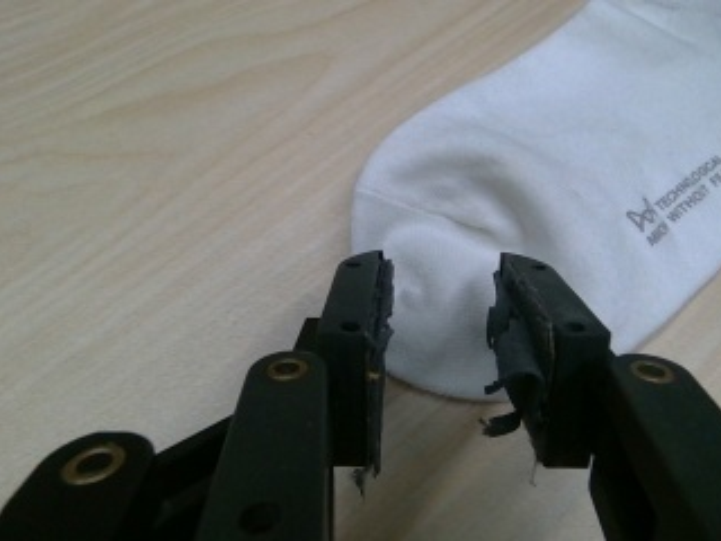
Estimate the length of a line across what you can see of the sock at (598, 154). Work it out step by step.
Real span: about 8.4 cm
Opposite edges: (531, 51), (691, 297)
Apparent span = sqrt((691 - 531)^2 + (297 - 51)^2) = 293 px
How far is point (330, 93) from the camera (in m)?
0.144
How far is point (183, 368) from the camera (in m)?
0.108
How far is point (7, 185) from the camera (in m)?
0.125
